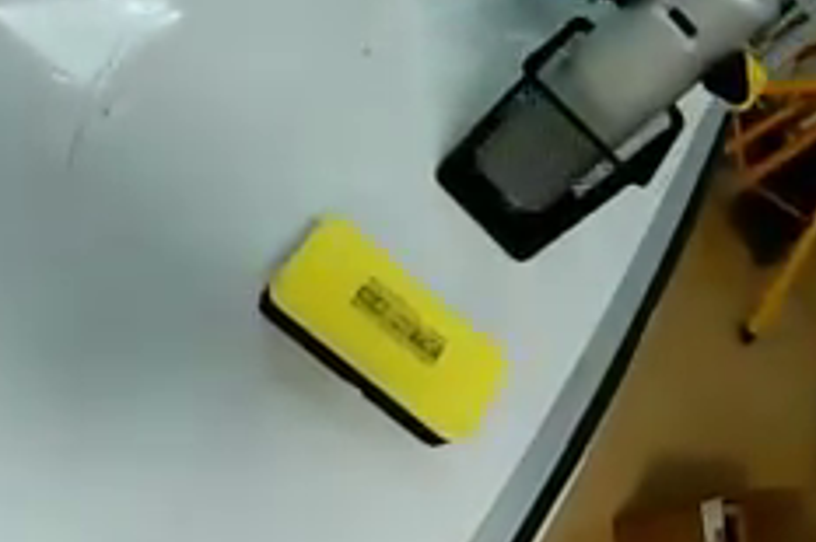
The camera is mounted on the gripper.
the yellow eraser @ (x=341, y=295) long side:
11.1 centimeters
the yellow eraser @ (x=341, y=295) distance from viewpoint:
31.7 centimeters
